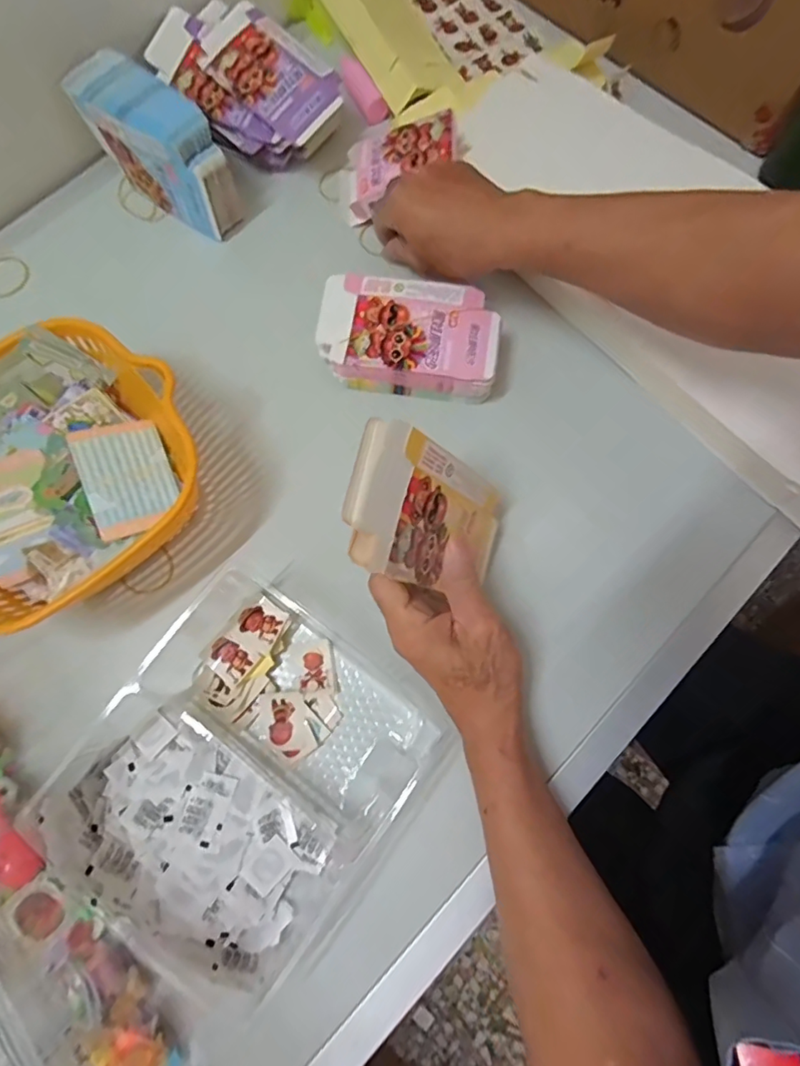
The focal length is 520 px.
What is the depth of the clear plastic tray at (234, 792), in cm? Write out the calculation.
Edges: (367, 658), (129, 948)
Real size ≈ 25.4 cm
Size in pixels = √((367 − 129)² + (948 − 658)²) = 375 px
Distance = focal length × real size / size in pixels = 520 × 25.4 / 375 = 35.2 cm
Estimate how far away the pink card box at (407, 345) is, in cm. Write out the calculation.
Edges: (316, 326), (499, 347)
Real size ≈ 15.5 cm
Size in pixels = √((499 − 316)² + (347 − 326)²) = 184 px
Distance = focal length × real size / size in pixels = 520 × 15.5 / 184 = 43.8 cm
